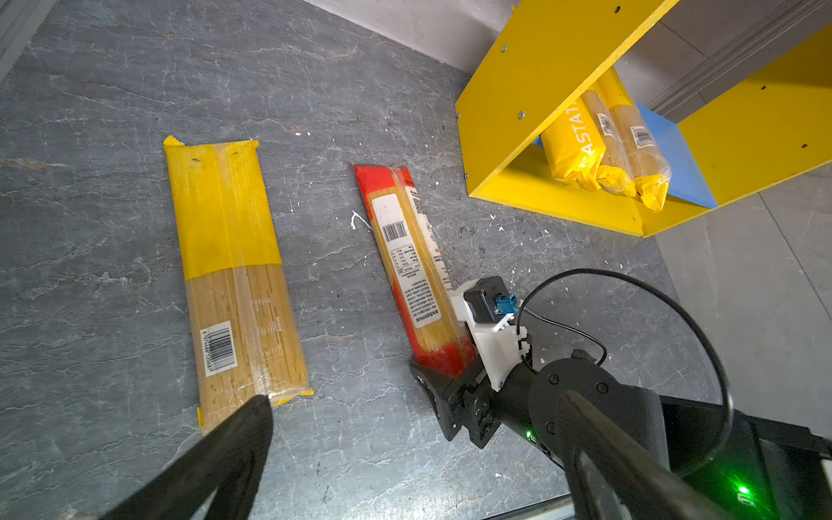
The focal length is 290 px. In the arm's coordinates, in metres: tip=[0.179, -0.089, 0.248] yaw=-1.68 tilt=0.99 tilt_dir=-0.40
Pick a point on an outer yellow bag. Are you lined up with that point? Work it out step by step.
Outer yellow bag: at (573, 143)
Where the gripper would land, going straight down: (316, 405)
Gap right in the image ≈ 0.232 m
Gap up in the image ≈ 0.256 m
Image right, in the arm's axes = (cos(yaw), sin(yaw)) = (cos(-1.68), sin(-1.68)) = (-0.109, -0.994)
Image up, in the arm's axes = (-sin(yaw), cos(yaw)) = (0.994, -0.109)
Move = gap right * image right + gap up * image up = 0.232 * (-0.109, -0.994) + 0.256 * (0.994, -0.109) = (0.229, -0.259) m
New position = tip + move = (0.179, -0.089) + (0.229, -0.259) = (0.408, -0.348) m
Length of the move = sqrt(0.229^2 + (-0.259)^2) = 0.346 m
Lined up (within 0.02 m)? 0.346 >= 0.02, so no
